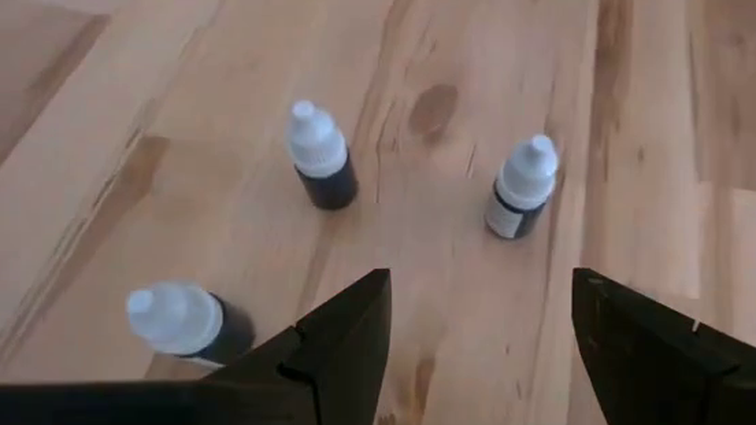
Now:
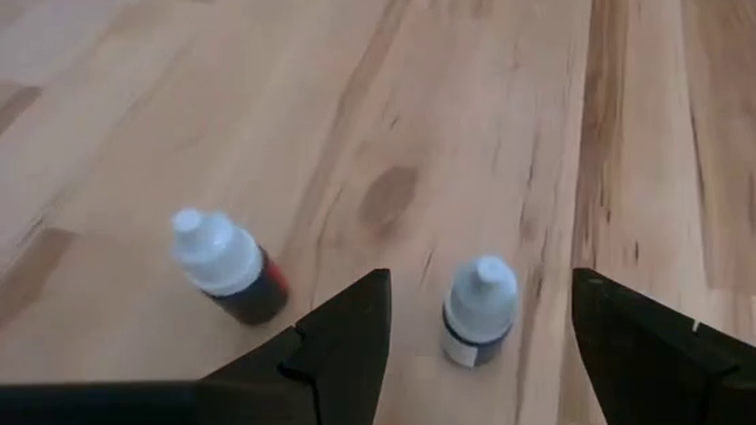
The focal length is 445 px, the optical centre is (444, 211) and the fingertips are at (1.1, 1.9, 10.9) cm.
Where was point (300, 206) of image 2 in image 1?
[357, 117]
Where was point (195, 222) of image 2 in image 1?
[308, 111]
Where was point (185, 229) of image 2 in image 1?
[300, 116]
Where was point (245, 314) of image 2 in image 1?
[328, 199]
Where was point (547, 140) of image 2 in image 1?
[565, 63]
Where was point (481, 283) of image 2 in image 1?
[533, 152]
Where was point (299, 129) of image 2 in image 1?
[349, 52]
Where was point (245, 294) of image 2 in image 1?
[332, 180]
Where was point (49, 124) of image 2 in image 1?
[125, 48]
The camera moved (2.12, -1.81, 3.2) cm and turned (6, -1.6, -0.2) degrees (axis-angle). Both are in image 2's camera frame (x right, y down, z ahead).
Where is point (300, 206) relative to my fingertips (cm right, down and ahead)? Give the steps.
Match in image 1: (357, 117)
Lens distortion: small
Without the rotation = (357, 117) rotated by (-6, 1.6, 0.2) degrees = (371, 165)
Shift in x = 371 - 300 = 71 px
Pixels from centre = 371 - 444 = -73 px
Depth = (focal length * move right - pixels from centre * move ahead) / shift = (445 * 2.12 - (-73) * 3.2) / 71 = (943.4 - (-233.6)) / 71 = 1177 / 71 = 16.6 cm
Right of the camera = (x - centre x) * depth / focal length = (300 - 444) * 16.6 / 445 = -5.4 cm
Down from the camera = (y - centre y) * depth / focal length = (206 - 211) * 16.6 / 445 = -0.2 cm
Offset = (right, down, depth) - fingertips = (-5.4, -0.2, 16.6) - (1.1, 1.9, 10.9) = (-6.5, -2.1, 5.7) cm
Would the fingertips close on that exact spot? no
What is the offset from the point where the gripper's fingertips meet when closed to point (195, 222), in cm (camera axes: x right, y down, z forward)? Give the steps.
Match in image 1: (308, 111)
Lens distortion: small
Without the rotation = (308, 111) rotated by (-6, 1.6, 0.2) degrees = (324, 159)
Shift in x = 324 - 195 = 129 px
Pixels from centre = 324 - 444 = -120 px
Depth = (focal length * move right - pixels from centre * move ahead) / shift = (445 * 2.12 - (-120) * 3.2) / 129 = (943.4 - (-384)) / 129 = 1327.4 / 129 = 10.3 cm
Right of the camera = (x - centre x) * depth / focal length = (195 - 444) * 10.3 / 445 = -5.8 cm
Down from the camera = (y - centre y) * depth / focal length = (222 - 211) * 10.3 / 445 = 0.3 cm
Offset = (right, down, depth) - fingertips = (-5.8, 0.3, 10.3) - (1.1, 1.9, 10.9) = (-6.9, -1.6, -0.6) cm
Would the fingertips close on that exact spot? no
